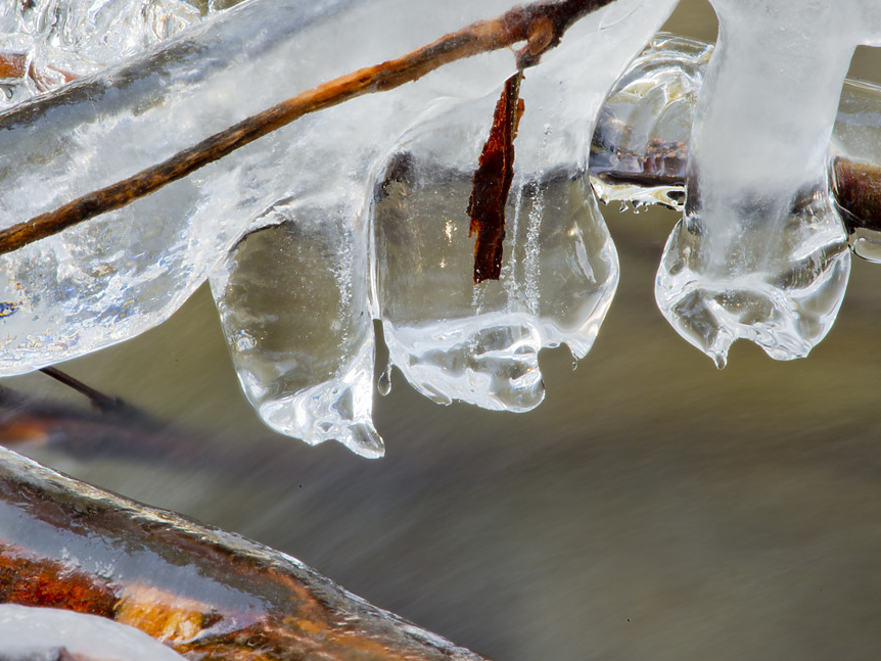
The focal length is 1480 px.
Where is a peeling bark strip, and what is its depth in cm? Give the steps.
Location: (495, 183)
Edge pixels: (478, 282), (512, 76)
Span in pixels = √((512 − 478)² + (282 − 76)²) = 209 px
Physical span ≈ 2.6 cm
Distance from the camera = focal length × physical span ÷ span in pixels = 1480 × 2.6 ÷ 209 = 18.4 cm
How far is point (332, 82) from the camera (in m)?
0.157
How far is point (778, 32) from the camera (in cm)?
17.4
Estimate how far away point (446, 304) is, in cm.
18.9
